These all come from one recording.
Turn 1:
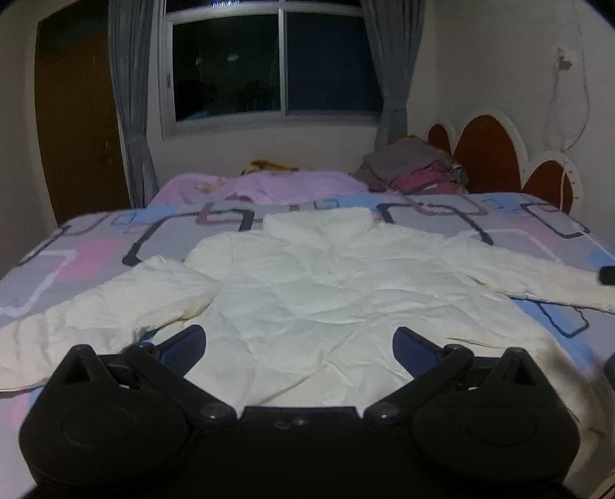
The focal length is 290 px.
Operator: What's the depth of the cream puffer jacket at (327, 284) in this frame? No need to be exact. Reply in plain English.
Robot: From the viewpoint of this photo, the cream puffer jacket at (327, 284) is 0.41 m away.
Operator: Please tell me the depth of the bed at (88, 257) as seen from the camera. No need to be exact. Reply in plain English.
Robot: The bed at (88, 257) has a depth from the camera of 0.50 m.
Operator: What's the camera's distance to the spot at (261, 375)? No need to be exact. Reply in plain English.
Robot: Along the camera's viewing axis, the spot at (261, 375) is 0.26 m out.
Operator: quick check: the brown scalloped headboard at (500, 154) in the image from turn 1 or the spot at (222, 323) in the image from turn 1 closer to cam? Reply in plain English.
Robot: Of the brown scalloped headboard at (500, 154) in the image from turn 1 and the spot at (222, 323) in the image from turn 1, the one in front from the camera's view is the spot at (222, 323) in the image from turn 1.
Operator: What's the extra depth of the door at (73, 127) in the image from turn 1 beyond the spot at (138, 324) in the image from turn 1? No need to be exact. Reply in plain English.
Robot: Relative to the spot at (138, 324) in the image from turn 1, the door at (73, 127) in the image from turn 1 is further back by 1.17 m.
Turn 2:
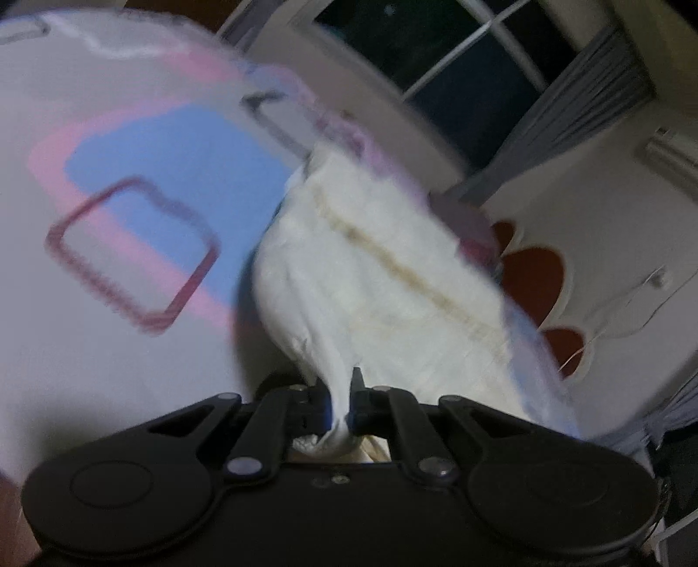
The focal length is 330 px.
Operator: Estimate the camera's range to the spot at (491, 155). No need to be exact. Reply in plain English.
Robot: The photo places the spot at (491, 155) at a depth of 2.01 m.
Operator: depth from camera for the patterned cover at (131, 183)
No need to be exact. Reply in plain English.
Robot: In this image, the depth of the patterned cover at (131, 183) is roughly 0.19 m.
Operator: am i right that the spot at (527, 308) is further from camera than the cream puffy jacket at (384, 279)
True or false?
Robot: True.
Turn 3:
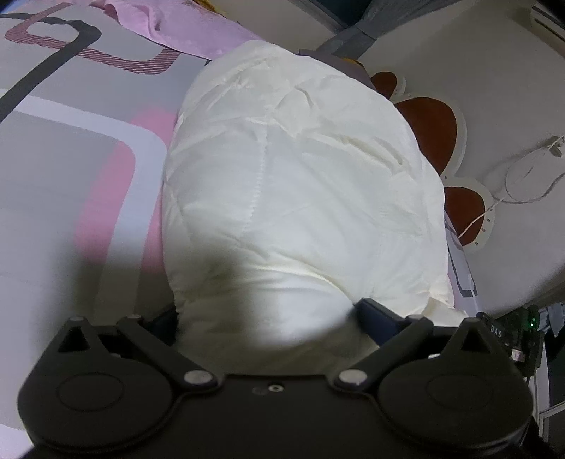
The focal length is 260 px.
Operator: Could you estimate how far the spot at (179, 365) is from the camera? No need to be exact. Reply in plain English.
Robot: From where the picture was taken, the spot at (179, 365) is about 0.06 m away.
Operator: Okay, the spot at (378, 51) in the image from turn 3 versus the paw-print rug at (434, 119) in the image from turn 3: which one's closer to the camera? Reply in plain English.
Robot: Between the spot at (378, 51) in the image from turn 3 and the paw-print rug at (434, 119) in the image from turn 3, the lens is nearest to the paw-print rug at (434, 119) in the image from turn 3.
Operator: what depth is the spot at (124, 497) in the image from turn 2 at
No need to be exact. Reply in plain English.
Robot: Seen from the camera, the spot at (124, 497) in the image from turn 2 lies at a depth of 0.04 m.
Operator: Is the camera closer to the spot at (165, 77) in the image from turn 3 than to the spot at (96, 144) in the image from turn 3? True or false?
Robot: False.
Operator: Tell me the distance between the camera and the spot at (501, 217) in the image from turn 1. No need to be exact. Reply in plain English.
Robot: From the lens, the spot at (501, 217) in the image from turn 1 is about 0.68 m away.
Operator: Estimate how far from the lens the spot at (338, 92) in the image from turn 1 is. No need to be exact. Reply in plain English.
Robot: The spot at (338, 92) in the image from turn 1 is at a depth of 1.84 m.
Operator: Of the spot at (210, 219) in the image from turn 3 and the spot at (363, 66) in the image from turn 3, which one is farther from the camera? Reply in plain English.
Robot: From the camera's viewpoint, the farther of the spot at (363, 66) in the image from turn 3 and the spot at (210, 219) in the image from turn 3 is the spot at (363, 66) in the image from turn 3.
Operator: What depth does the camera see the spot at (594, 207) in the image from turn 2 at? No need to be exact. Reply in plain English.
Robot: In camera coordinates, the spot at (594, 207) in the image from turn 2 has a depth of 1.58 m.
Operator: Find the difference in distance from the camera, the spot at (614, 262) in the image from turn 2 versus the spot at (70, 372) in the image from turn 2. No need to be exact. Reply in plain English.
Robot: The spot at (614, 262) in the image from turn 2 is more remote from the camera than the spot at (70, 372) in the image from turn 2 by 1.21 m.
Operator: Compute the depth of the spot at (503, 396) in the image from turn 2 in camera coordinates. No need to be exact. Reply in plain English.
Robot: Looking through the camera, the spot at (503, 396) in the image from turn 2 is about 0.40 m away.
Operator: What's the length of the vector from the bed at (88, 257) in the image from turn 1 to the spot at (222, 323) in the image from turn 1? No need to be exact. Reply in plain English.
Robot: The bed at (88, 257) in the image from turn 1 and the spot at (222, 323) in the image from turn 1 sit about 0.41 m from each other.
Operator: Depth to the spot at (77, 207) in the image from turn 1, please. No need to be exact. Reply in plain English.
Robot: Seen from the camera, the spot at (77, 207) in the image from turn 1 lies at a depth of 1.79 m.
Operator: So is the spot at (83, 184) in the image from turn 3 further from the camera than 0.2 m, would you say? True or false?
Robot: False.
